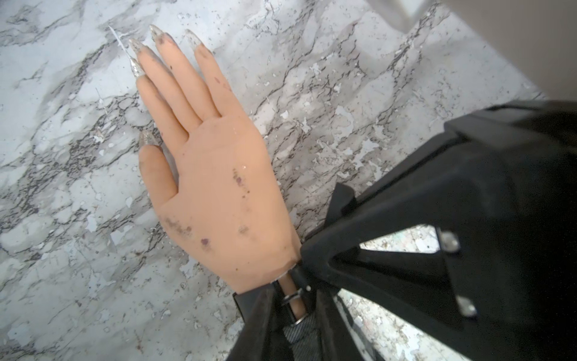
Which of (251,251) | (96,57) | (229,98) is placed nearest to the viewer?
(251,251)

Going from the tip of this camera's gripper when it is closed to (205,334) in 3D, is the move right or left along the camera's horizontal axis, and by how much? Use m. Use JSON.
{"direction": "left", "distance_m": 0.061}

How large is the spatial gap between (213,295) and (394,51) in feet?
0.797

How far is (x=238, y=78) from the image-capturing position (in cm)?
17.8

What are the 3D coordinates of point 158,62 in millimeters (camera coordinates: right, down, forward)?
(-103, -89, 157)

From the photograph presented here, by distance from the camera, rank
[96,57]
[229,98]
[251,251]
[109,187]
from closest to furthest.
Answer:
1. [251,251]
2. [229,98]
3. [109,187]
4. [96,57]

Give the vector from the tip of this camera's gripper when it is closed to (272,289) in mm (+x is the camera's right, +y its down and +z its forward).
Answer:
(-9, -2, 3)

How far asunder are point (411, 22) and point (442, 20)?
0.096 feet

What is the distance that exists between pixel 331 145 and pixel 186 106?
11.5 centimetres

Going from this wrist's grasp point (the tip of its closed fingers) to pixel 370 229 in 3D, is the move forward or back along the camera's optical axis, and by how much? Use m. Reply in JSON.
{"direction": "back", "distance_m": 0.020}

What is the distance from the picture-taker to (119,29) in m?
0.187

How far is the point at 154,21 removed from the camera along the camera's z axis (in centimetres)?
18.9

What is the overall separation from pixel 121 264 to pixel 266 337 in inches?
5.60

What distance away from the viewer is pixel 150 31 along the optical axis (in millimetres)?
183

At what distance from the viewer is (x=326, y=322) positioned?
0.237 feet

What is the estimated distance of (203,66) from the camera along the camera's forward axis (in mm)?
147

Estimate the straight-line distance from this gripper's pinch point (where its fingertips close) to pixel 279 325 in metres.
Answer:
0.014

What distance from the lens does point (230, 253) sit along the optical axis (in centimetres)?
11.2

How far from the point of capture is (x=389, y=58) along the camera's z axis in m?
0.181

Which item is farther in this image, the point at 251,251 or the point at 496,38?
the point at 496,38

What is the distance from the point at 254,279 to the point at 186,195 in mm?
62

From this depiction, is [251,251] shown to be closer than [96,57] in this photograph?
Yes

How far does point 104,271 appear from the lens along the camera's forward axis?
0.494 ft

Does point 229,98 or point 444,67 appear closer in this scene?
point 229,98

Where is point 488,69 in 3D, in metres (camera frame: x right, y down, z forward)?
(0.176, -0.096, 0.180)

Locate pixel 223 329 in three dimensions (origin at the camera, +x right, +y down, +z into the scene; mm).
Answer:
(-48, 96, 144)

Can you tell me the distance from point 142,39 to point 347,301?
0.273 metres
